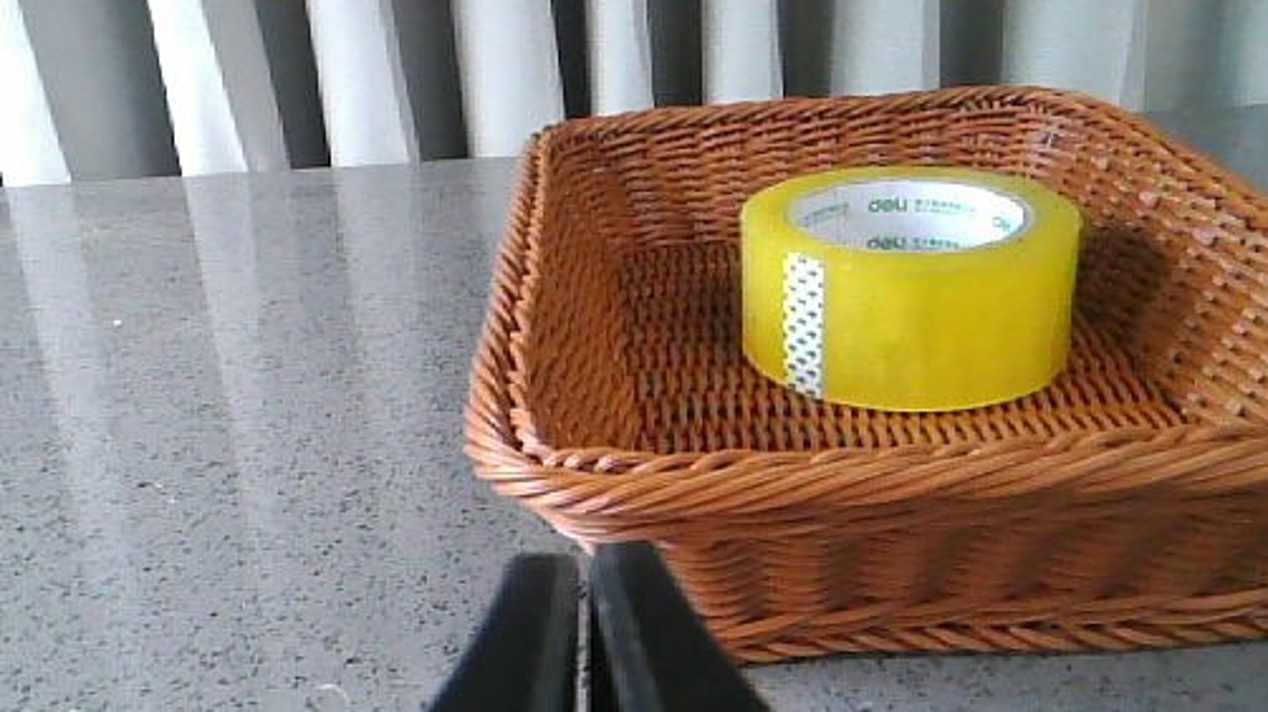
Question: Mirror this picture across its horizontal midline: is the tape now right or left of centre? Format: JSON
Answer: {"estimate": "right"}

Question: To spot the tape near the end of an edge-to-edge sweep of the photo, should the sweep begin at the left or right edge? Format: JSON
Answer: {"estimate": "left"}

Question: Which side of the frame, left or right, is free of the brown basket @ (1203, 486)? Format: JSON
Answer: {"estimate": "left"}

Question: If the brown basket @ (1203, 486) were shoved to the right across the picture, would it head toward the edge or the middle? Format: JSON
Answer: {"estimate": "the edge"}

